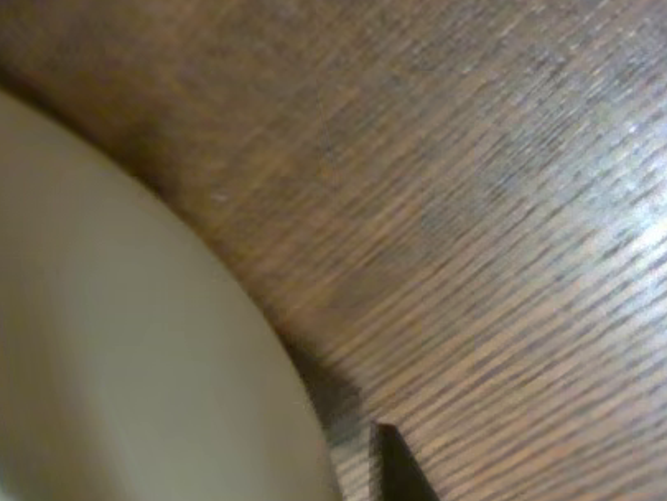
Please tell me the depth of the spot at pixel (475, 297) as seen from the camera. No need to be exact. approx. 4 inches
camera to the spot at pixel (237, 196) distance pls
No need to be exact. approx. 3 inches
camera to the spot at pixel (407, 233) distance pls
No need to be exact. approx. 3 inches
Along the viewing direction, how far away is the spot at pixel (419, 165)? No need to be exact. approx. 3 inches
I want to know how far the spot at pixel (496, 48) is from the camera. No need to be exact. approx. 3 inches
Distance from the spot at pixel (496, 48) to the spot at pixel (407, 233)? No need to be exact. approx. 1 inch
